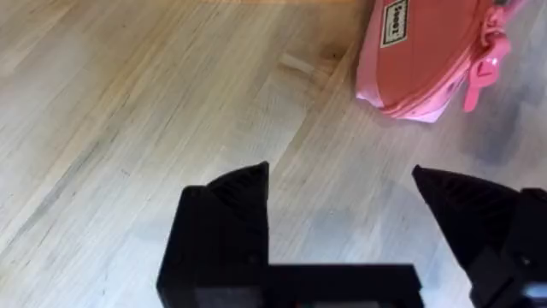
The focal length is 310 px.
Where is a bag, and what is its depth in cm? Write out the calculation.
Position in the image: (438, 45)
Edge pixels: (359, 61), (500, 61)
Size in the image = 500 − 359 = 141 px
Real size ≈ 9.6 cm
Distance from the camera = focal length × real size ÷ size in the image = 310 × 9.6 ÷ 141 = 21.1 cm
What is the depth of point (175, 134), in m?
0.256
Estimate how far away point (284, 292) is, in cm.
8.8
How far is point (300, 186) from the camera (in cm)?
25.0
